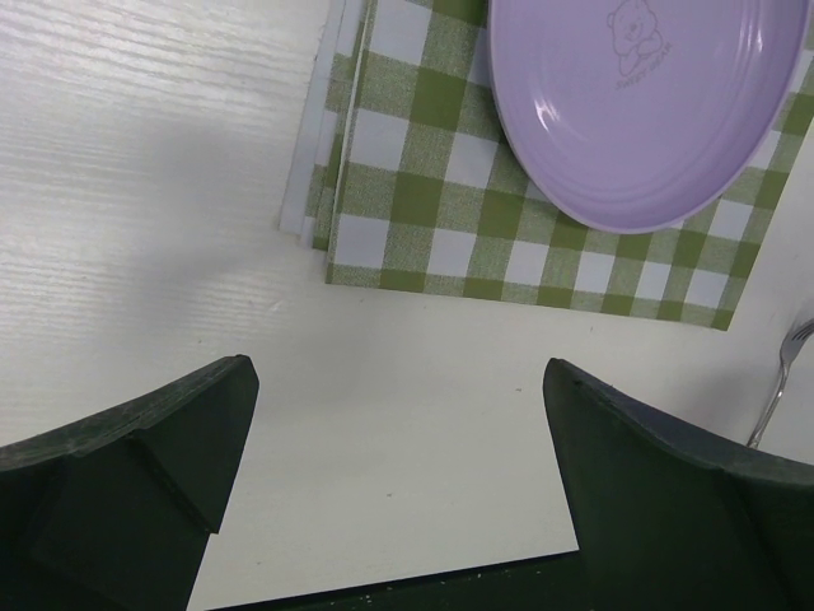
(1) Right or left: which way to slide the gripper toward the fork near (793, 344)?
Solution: right
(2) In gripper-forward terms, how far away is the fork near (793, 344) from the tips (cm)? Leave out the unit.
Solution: 16.3
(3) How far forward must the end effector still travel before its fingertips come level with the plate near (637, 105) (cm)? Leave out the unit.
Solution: 18.0
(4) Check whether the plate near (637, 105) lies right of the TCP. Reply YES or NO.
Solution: YES
